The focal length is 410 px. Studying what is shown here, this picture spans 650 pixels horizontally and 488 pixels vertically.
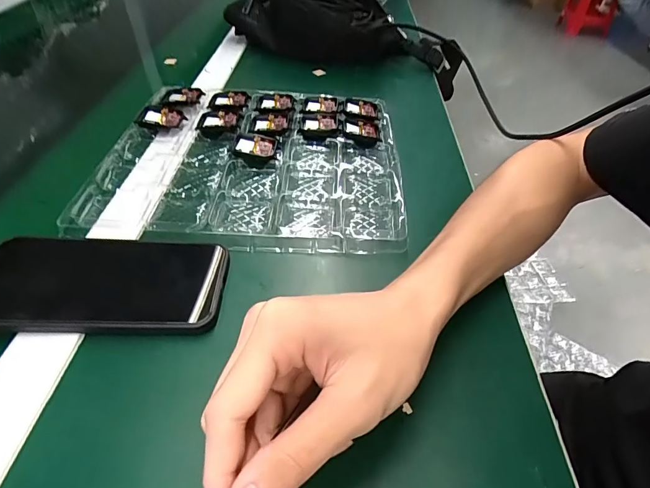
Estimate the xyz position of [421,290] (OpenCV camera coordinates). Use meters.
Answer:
(0.056, 0.027, 0.231)

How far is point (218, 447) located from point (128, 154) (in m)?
0.332

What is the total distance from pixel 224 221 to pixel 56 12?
1.029 m

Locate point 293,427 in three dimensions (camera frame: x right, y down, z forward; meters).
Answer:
(-0.014, 0.080, 0.179)

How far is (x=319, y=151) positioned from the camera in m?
0.446

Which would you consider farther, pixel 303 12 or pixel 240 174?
pixel 303 12

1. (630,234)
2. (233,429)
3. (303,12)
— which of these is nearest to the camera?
(233,429)

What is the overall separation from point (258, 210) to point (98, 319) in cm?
15.0

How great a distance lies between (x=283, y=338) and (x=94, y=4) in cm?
135.5

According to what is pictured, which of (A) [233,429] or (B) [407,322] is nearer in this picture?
(A) [233,429]

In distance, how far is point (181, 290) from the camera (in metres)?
0.289

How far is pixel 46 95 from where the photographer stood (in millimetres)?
981

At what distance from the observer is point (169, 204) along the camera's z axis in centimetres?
36.8

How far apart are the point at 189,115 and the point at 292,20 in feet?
0.886

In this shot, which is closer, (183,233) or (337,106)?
(183,233)

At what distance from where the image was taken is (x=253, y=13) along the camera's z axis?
2.129ft

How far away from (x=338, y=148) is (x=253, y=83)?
1.010ft

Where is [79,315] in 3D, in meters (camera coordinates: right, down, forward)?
(-0.157, 0.045, 0.272)

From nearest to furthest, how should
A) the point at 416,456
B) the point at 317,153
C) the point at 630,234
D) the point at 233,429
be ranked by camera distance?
the point at 233,429
the point at 416,456
the point at 317,153
the point at 630,234

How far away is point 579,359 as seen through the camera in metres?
1.053

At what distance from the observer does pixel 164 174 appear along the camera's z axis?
1.343 ft

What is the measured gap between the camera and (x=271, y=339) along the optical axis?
0.587ft

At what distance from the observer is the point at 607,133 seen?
32.7 cm
